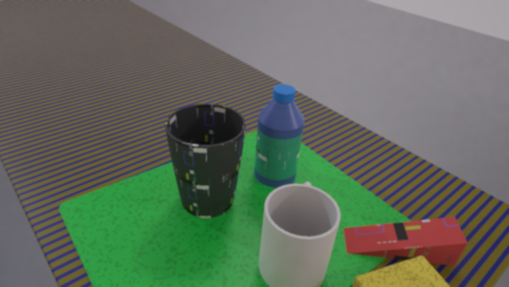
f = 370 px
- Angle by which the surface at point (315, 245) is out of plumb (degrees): 0°
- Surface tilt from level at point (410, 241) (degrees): 18°
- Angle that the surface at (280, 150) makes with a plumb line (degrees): 0°
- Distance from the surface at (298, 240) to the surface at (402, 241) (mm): 173 millimetres
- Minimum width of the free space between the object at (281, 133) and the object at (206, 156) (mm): 37 millimetres
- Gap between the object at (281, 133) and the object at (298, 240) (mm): 68 millimetres
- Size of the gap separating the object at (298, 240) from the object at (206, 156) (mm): 69 millimetres
